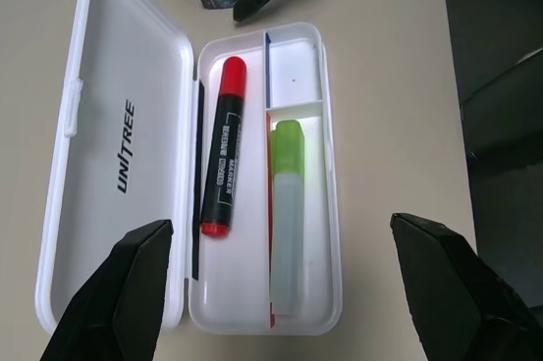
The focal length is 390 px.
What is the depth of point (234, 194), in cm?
23.8
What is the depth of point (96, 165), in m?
0.19
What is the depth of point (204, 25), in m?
0.29
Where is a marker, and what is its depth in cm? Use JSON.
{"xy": [218, 202], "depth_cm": 22.9}
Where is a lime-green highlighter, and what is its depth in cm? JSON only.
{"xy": [288, 138], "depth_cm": 22.4}
